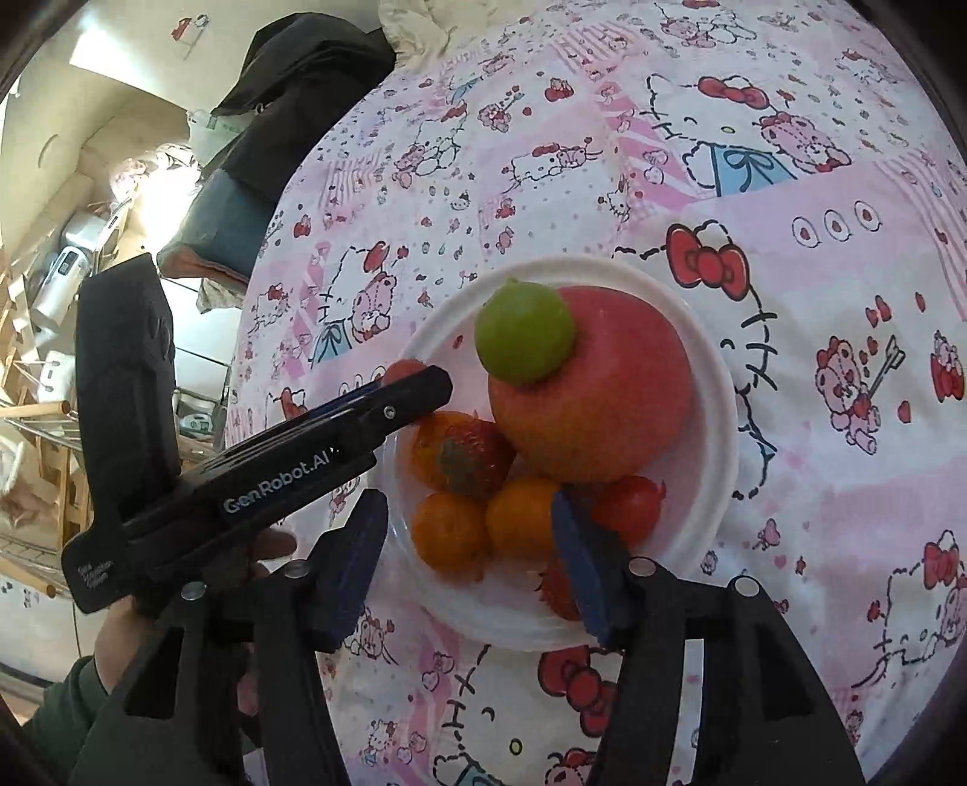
Measured across, the green round fruit comes to 3.0 cm.
The Euclidean distance from the green round fruit at (524, 333) to the large pinkish-red apple at (605, 392) measures 3.1 cm.
The large pinkish-red apple has a depth from the camera of 11.0 cm.
